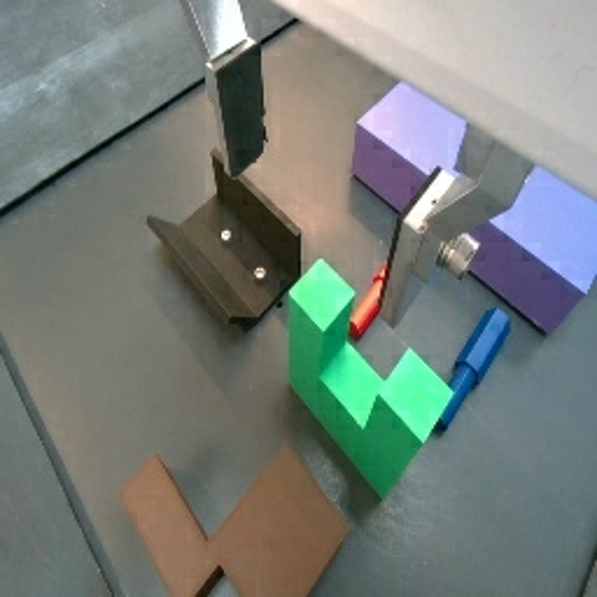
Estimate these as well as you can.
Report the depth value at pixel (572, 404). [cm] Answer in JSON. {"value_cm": 29.6}
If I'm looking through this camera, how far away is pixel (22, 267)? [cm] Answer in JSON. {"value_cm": 35.7}
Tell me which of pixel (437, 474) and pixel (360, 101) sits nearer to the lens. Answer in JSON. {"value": "pixel (437, 474)"}
